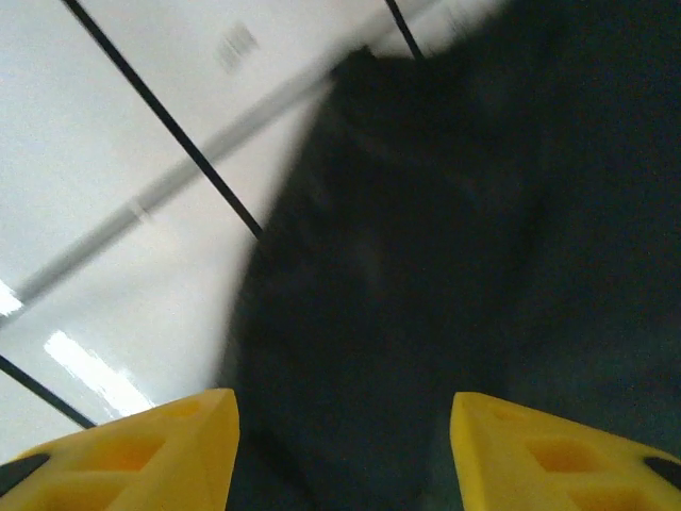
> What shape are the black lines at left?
Thin and straight
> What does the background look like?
It is a pale, shiny surface with a grey band and bright reflections.
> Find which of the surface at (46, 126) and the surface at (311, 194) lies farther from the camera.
The surface at (311, 194).
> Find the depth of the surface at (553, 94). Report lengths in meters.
Approximately 0.205 metres.
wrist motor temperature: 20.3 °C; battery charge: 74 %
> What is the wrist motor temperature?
20.3 °C
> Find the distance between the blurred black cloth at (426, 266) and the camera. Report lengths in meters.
Approximately 0.204 metres.
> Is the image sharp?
No, much of it is blurry, especially the dark area and the pale background.
